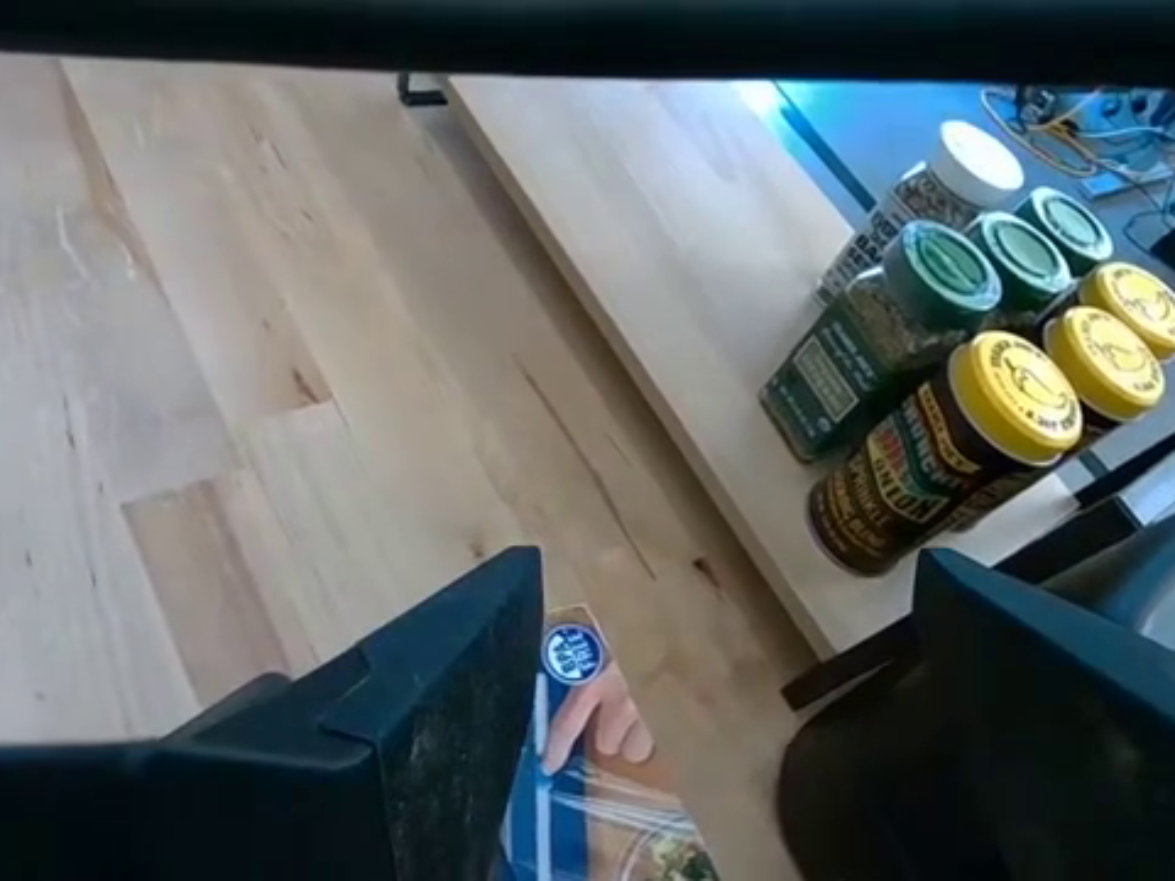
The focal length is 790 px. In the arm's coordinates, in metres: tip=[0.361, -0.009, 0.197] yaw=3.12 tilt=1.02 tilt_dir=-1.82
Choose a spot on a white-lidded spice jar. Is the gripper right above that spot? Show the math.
White-lidded spice jar: at (955, 184)
Spot straight below the gripper: (474, 832)
Offset right in the image ≈ 0.154 m
Offset up in the image ≈ 0.250 m
Image right, in the arm's axes = (cos(yaw), sin(yaw)) = (cos(3.12), sin(3.12)) = (-1.000, 0.022)
Image up, in the arm's axes = (-sin(yaw), cos(yaw)) = (-0.022, -1.000)
Move = offset right * image right + offset up * image up = 0.154 * (-1.000, 0.022) + 0.250 * (-0.022, -1.000) = (-0.160, -0.247) m
Goal = tip + move = (0.361, -0.009) + (-0.160, -0.247) = (0.201, -0.256) m
Distance to move = sqrt((-0.160)^2 + (-0.247)^2) = 0.294 m
Lined up (within 0.02 m)? 0.294 >= 0.02, so no
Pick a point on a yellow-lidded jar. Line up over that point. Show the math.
Yellow-lidded jar: at (1119, 289)
Spot straight below the gripper: (474, 832)
Offset right in the image ≈ 0.220 m
Offset up in the image ≈ 0.201 m
Image right, in the arm's axes = (cos(yaw), sin(yaw)) = (cos(3.12), sin(3.12)) = (-1.000, 0.022)
Image up, in the arm's axes = (-sin(yaw), cos(yaw)) = (-0.022, -1.000)
Move = offset right * image right + offset up * image up = 0.220 * (-1.000, 0.022) + 0.201 * (-0.022, -1.000) = (-0.224, -0.196) m
Goal = tip + move = (0.361, -0.009) + (-0.224, -0.196) = (0.137, -0.205) m
Distance to move = sqrt((-0.224)^2 + (-0.196)^2) = 0.298 m
Lined up before moving (within 0.02 m)? 0.298 >= 0.02, so no
